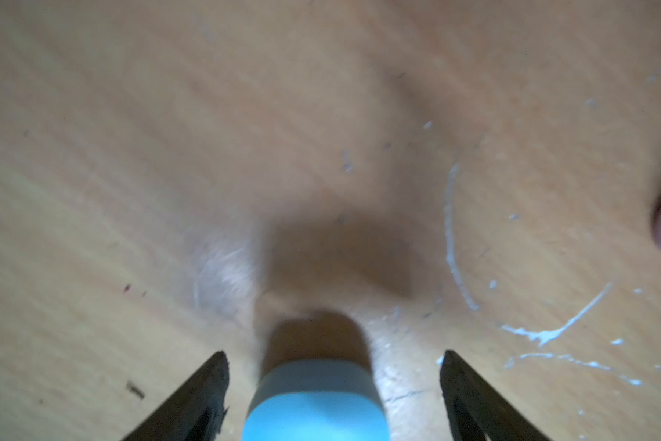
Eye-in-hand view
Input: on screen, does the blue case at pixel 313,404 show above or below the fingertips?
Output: below
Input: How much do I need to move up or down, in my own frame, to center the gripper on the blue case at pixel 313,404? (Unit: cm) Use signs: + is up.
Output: -1.2
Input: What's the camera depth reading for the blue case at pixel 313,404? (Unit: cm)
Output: 9.4
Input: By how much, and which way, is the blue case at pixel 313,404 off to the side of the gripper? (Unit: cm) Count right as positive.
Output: -0.6
